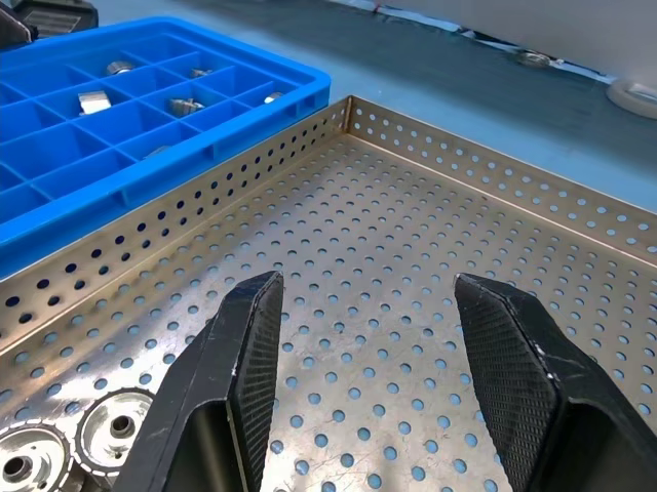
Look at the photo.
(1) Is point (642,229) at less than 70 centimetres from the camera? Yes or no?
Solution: yes
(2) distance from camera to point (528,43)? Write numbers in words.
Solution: fifty-nine centimetres
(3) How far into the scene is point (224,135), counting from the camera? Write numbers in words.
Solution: twenty-seven centimetres
